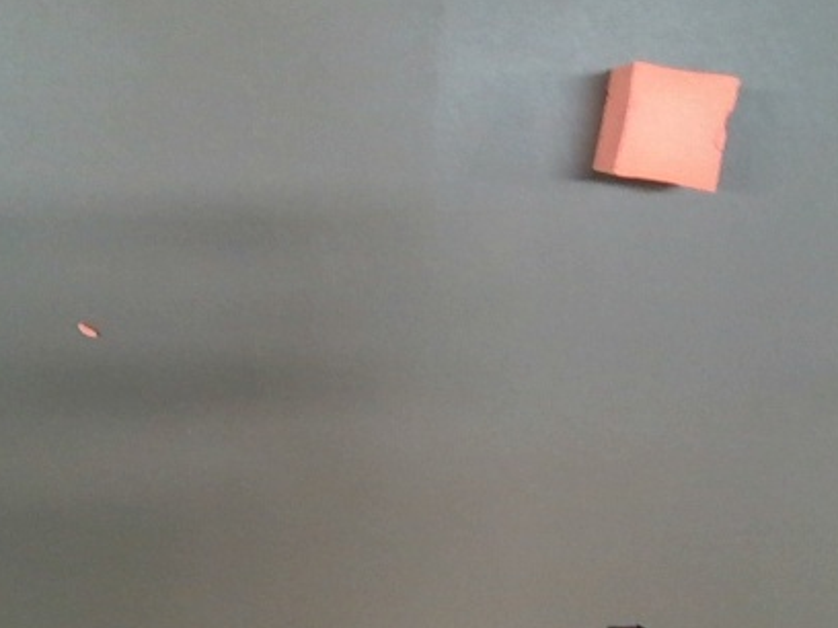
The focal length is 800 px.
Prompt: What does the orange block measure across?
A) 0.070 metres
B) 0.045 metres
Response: A) 0.070 metres

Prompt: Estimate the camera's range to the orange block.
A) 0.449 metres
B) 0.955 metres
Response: A) 0.449 metres

